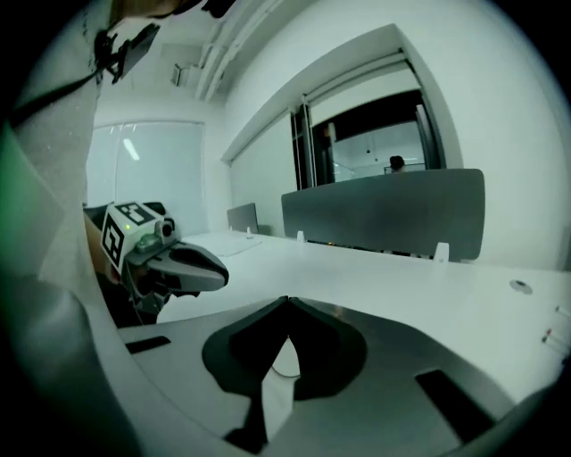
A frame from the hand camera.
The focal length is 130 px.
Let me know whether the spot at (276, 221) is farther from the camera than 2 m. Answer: no
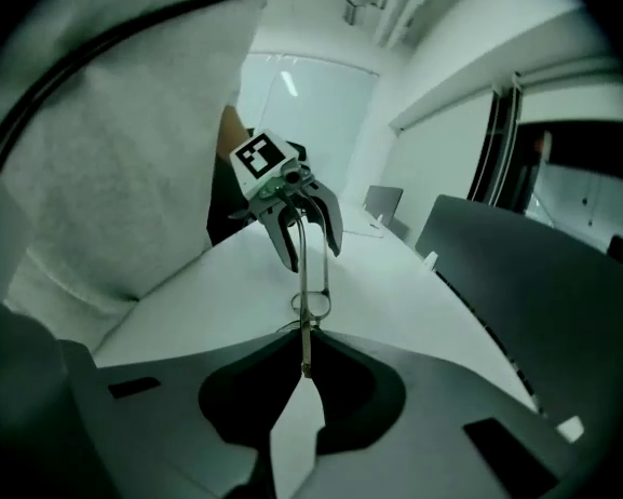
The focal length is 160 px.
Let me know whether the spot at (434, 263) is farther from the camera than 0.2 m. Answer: yes
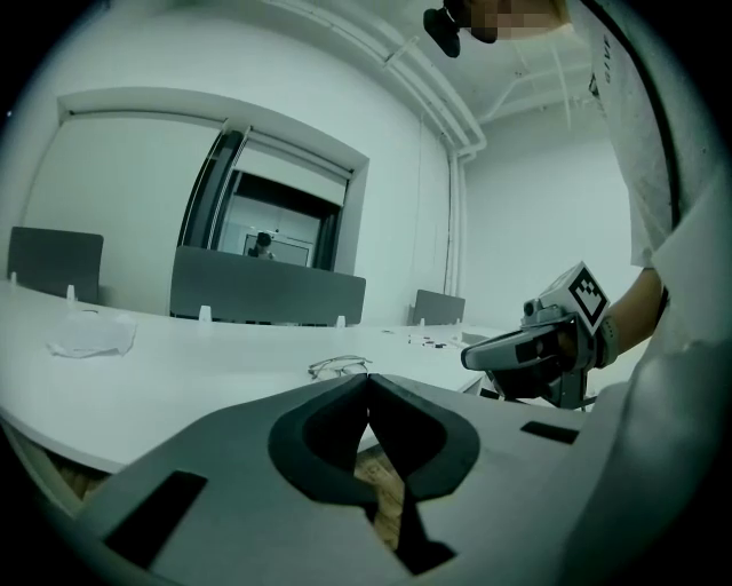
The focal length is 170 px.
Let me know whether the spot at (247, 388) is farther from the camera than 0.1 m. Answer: yes
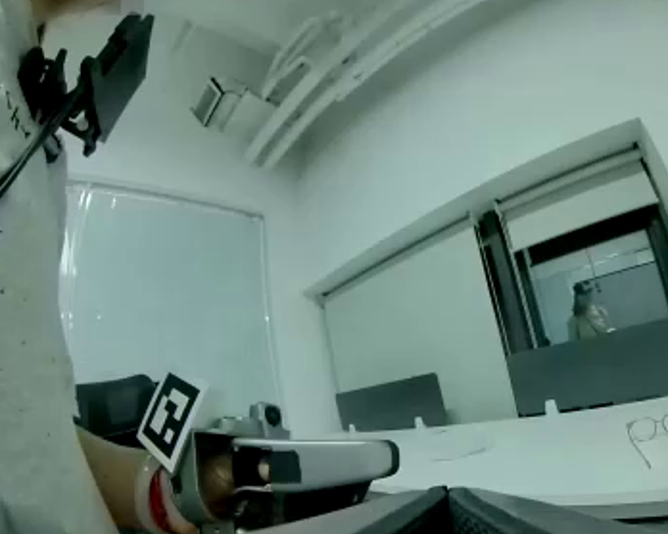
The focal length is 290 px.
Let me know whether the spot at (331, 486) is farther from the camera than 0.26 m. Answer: no
